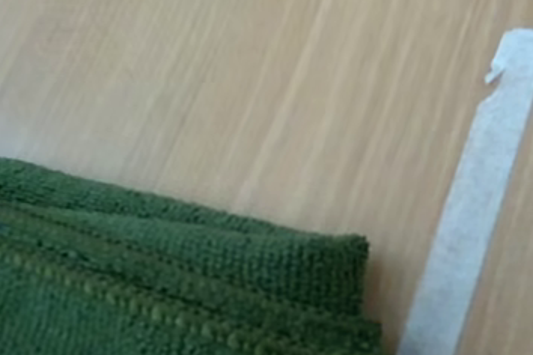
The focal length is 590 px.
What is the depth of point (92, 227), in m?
0.14
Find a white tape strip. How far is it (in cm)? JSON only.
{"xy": [469, 208], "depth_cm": 13.4}
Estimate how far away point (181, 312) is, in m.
0.12
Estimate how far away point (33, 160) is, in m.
0.18
